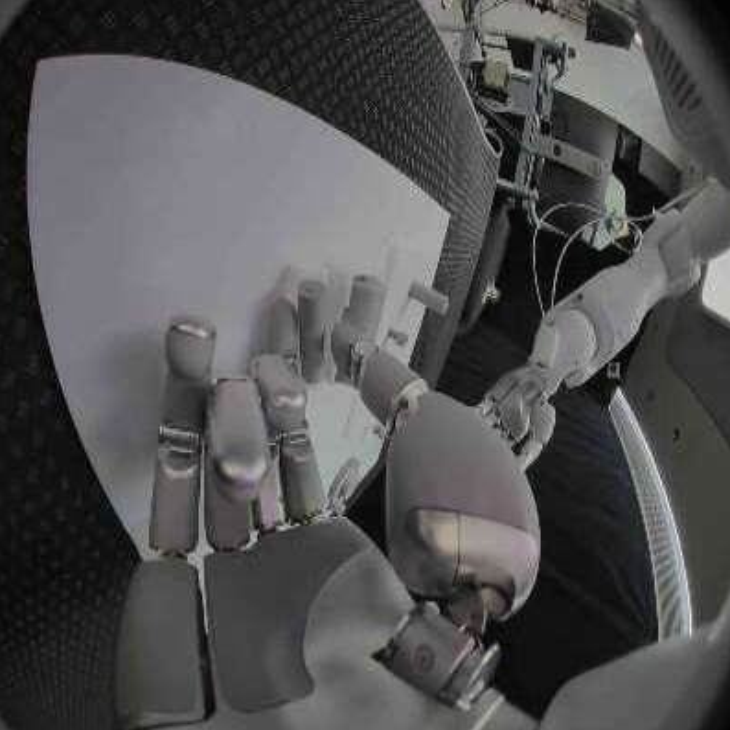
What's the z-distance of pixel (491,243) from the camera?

125 centimetres

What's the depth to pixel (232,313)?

11 centimetres

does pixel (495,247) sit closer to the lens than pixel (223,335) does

no

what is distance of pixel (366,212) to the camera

17 centimetres

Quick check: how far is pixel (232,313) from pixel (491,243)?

149 centimetres

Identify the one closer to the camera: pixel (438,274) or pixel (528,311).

pixel (438,274)

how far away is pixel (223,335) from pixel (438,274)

35 centimetres

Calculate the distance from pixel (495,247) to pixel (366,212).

148 centimetres

